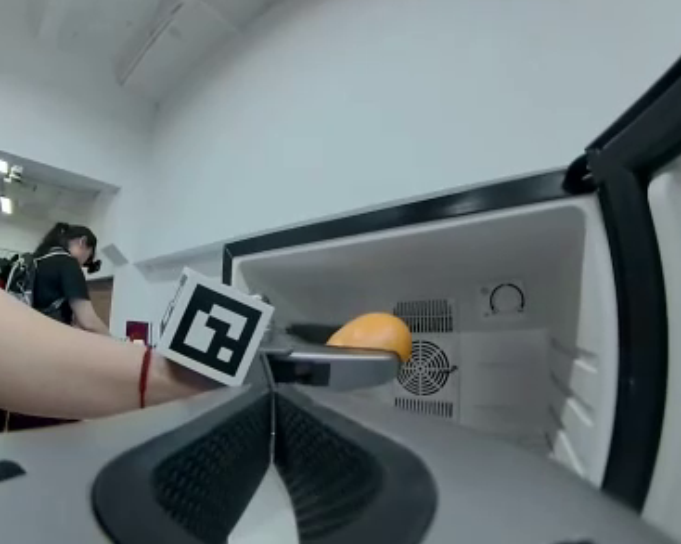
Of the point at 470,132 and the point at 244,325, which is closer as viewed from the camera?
the point at 244,325

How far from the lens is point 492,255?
304 millimetres

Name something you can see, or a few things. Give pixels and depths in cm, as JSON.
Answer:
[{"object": "fruit", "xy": [370, 335], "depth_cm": 25.8}]

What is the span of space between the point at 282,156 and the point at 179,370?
1.209 m

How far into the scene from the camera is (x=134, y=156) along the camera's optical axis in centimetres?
189.2

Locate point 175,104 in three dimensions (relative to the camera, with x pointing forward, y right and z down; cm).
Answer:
(189.3, -136.6, -146.6)

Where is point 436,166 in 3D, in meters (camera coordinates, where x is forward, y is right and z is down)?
(0.858, 0.311, -0.323)

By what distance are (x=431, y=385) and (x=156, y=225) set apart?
2089 millimetres

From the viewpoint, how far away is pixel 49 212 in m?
2.578

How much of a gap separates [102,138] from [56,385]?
2.582 m

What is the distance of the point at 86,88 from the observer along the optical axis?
1420mm

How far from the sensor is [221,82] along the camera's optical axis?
156.8cm

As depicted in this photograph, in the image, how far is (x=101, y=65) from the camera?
4.896 ft

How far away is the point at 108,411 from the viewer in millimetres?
148

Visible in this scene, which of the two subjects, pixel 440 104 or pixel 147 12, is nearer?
pixel 440 104

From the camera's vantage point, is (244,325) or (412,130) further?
(412,130)

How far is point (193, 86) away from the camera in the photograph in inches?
69.96

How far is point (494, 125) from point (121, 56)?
2.822 metres
